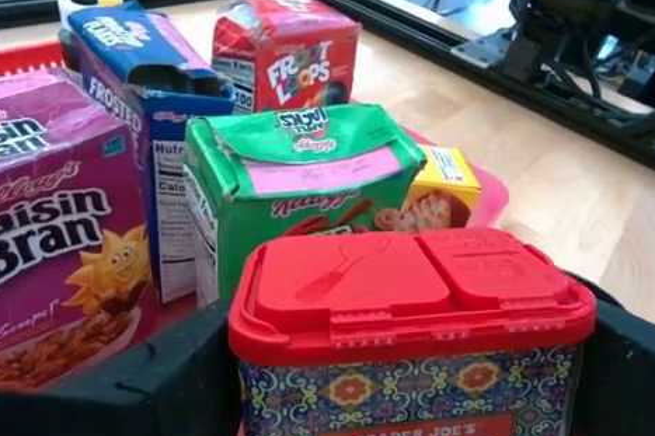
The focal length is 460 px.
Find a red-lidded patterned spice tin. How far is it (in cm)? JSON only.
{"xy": [411, 330], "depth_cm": 7.2}
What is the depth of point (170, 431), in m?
0.07
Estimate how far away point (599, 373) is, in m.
0.08
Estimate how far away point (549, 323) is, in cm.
7.4
